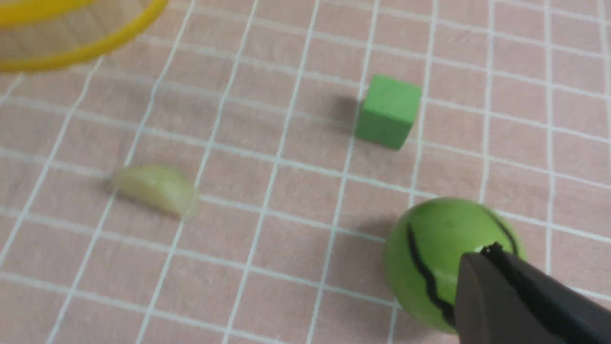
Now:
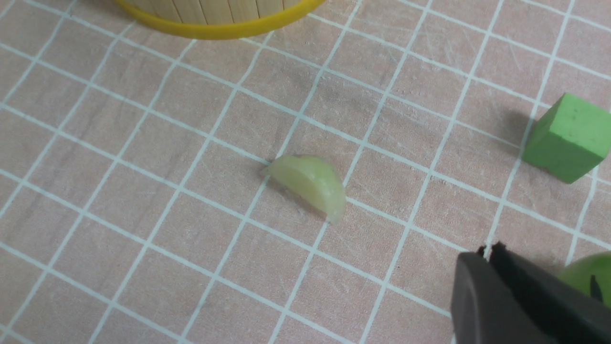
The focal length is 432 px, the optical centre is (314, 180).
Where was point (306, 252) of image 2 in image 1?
[165, 253]
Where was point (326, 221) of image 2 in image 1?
[182, 221]
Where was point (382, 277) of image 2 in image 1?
[244, 261]
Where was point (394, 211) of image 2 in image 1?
[247, 201]
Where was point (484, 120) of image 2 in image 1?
[317, 108]
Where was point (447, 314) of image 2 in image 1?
[309, 283]
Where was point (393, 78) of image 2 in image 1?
[231, 81]
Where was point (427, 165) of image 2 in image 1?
[274, 154]
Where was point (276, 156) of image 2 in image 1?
[123, 170]
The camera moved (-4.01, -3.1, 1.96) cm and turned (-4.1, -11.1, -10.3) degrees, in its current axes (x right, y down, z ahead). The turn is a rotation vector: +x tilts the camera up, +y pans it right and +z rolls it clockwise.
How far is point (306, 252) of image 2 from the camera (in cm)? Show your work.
In image 1: (165, 253)
Lens distortion: small
Without the rotation = (165, 253) rotated by (4.1, 11.1, 10.3) degrees = (247, 200)
Parallax in x = 247 - 306 = -59 px
Pixels from centre = 247 - 314 = -67 px
Depth = (focal length · move right - pixels from centre · move ahead) / parallax = (432 · (-4.01) - (-67) · 1.96) / (-59) = (-1732.32 - (-131.32)) / (-59) = -1601 / (-59) = 27.1 cm
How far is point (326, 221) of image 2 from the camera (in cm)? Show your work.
In image 1: (182, 221)
Lens distortion: small
Without the rotation = (182, 221) rotated by (4.1, 11.1, 10.3) degrees = (267, 173)
Parallax in x = 267 - 326 = -59 px
Pixels from centre = 267 - 314 = -47 px
Depth = (focal length · move right - pixels from centre · move ahead) / parallax = (432 · (-4.01) - (-47) · 1.96) / (-59) = (-1732.32 - (-92.12)) / (-59) = -1640.2 / (-59) = 27.8 cm
